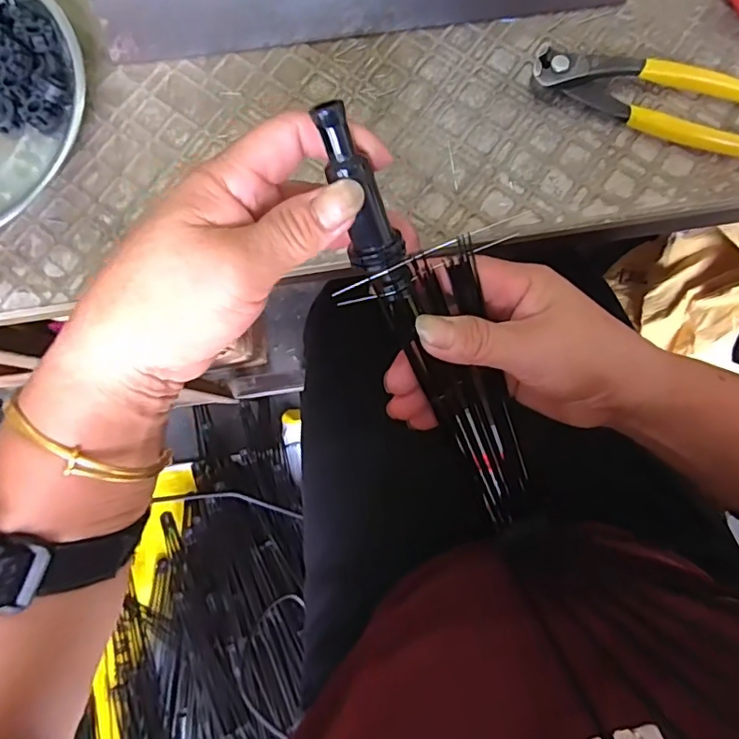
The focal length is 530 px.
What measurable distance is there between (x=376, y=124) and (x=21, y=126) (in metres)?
0.213

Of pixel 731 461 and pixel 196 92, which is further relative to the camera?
pixel 196 92

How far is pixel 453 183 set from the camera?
296 millimetres

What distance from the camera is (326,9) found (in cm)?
30.8

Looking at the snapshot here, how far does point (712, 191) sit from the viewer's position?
0.277 m

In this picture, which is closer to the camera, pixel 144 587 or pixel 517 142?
pixel 517 142

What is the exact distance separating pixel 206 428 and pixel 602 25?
34.72 inches

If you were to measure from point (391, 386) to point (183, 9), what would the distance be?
0.861 ft

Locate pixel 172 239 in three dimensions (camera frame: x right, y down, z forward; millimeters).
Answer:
(-66, -46, 185)

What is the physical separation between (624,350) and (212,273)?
0.180 metres

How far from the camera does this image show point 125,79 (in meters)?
0.332

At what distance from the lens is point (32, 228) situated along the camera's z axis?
32.4 cm

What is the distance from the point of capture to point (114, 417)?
20.9 cm

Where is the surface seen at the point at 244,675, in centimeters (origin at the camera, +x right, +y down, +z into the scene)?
(-18.9, 47.3, 91.1)

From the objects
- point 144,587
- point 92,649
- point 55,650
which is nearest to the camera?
point 55,650

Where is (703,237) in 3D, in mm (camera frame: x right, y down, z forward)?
(498, -198, 728)

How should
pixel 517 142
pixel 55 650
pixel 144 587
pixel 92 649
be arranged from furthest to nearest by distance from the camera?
pixel 144 587, pixel 517 142, pixel 92 649, pixel 55 650

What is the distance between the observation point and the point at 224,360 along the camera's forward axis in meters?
0.941

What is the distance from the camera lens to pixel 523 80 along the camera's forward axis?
300 millimetres

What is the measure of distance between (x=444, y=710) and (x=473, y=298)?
0.166 m

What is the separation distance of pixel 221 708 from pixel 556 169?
0.982 metres

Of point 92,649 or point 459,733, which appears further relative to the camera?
point 92,649

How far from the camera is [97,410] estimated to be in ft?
0.667
